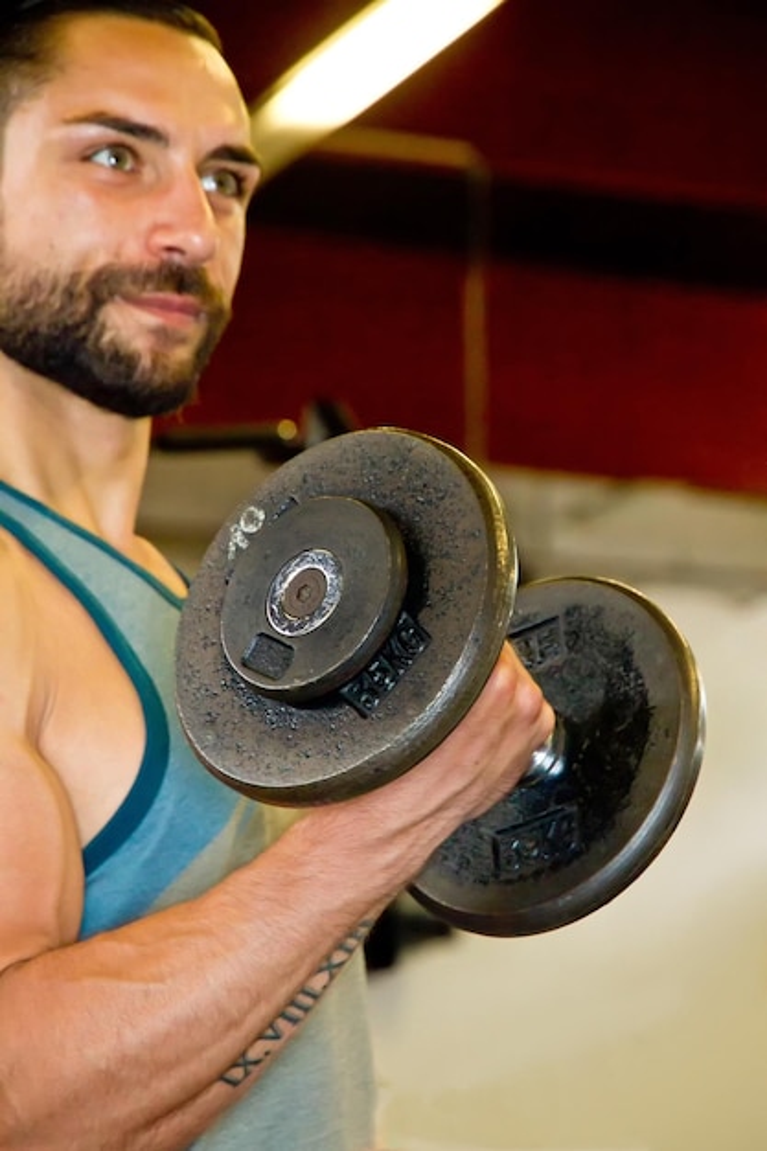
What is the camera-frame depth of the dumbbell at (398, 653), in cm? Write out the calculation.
Edges: (212, 540), (677, 829)
Real size parallel to the image plane ~ 23.8 cm
Size in the image = sqrt((677 - 212)**2 + (829 - 540)**2) = 547 px
Focal length ~ 2570 px
Distance from the camera = focal length * real size / size in the image = 2570 * 23.8 / 547 = 111.8 cm
